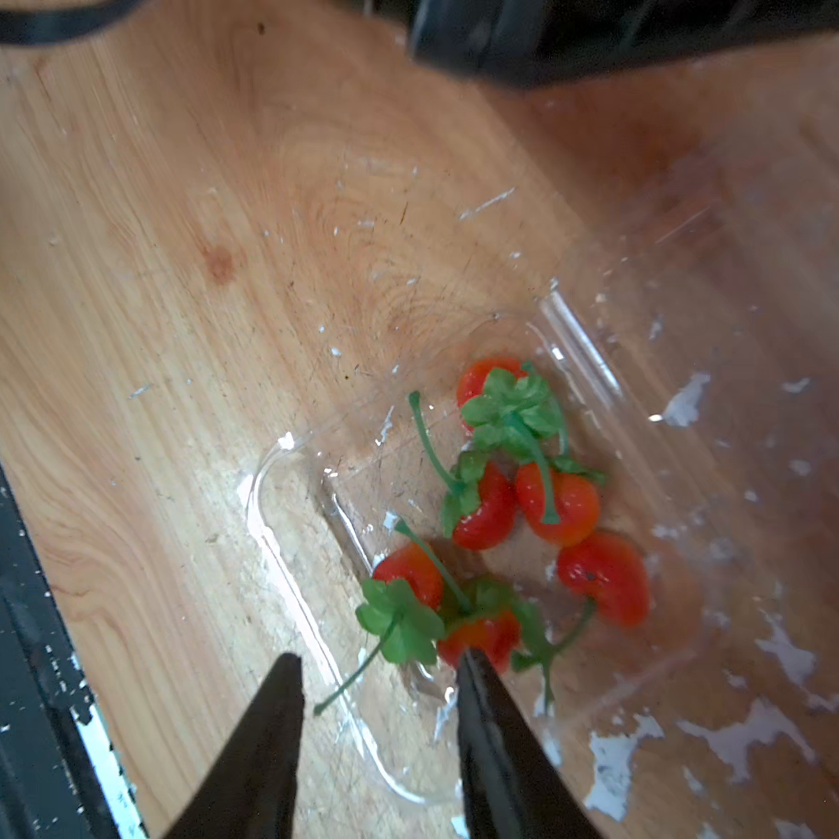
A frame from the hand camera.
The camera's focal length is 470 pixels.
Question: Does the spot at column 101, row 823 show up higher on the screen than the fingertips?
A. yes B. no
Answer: B.

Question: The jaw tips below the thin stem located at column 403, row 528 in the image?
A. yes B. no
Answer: A.

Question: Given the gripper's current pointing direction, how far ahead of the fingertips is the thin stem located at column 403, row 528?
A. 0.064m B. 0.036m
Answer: A.

